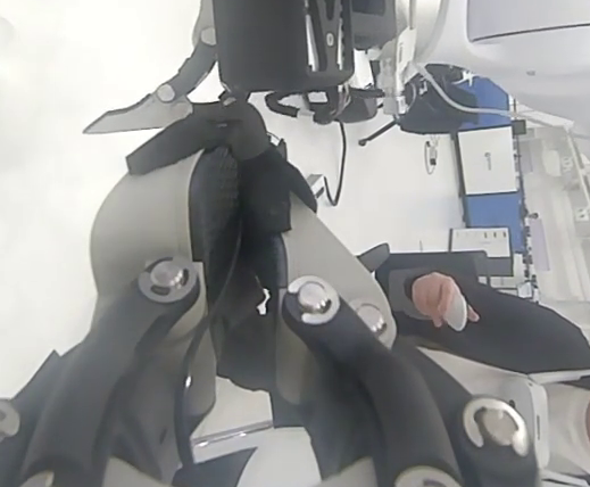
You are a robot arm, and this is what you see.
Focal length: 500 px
| measured depth of the spot at (399, 71) (inches) | 10 |
| measured depth of the spot at (64, 77) (inches) | 14 |
| measured depth of the spot at (450, 51) (inches) | 9 |
| measured depth of the spot at (333, 194) (inches) | 109 |
| measured depth of the spot at (315, 71) (inches) | 6 |
| measured depth of the spot at (362, 440) (inches) | 3 |
| the spot at (385, 364) depth estimate (inches) | 3 |
| spatial distance the spot at (315, 71) to the spot at (362, 440) (inches) | 4 |
